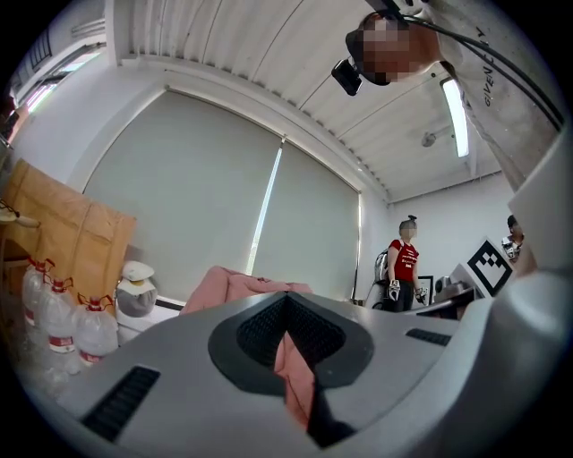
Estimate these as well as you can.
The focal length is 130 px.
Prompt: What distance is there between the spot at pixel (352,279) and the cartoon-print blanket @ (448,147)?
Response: I can't find the cartoon-print blanket in this picture.

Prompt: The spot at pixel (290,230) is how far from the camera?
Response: roughly 142 cm

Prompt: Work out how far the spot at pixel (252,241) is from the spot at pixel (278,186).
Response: roughly 67 cm

